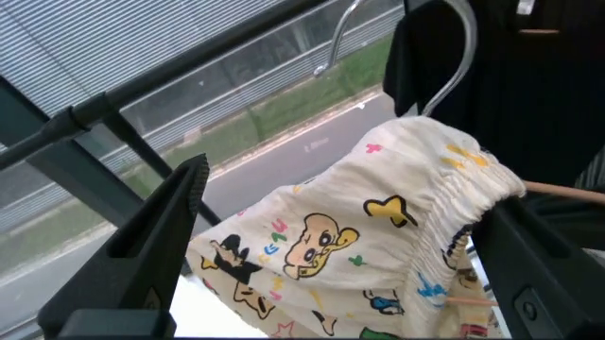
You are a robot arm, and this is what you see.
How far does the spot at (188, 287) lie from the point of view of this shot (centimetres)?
around 169.0 centimetres
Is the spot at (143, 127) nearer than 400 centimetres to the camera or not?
yes
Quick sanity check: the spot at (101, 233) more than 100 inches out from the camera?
no
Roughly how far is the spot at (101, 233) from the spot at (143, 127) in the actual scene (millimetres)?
around 622 millimetres
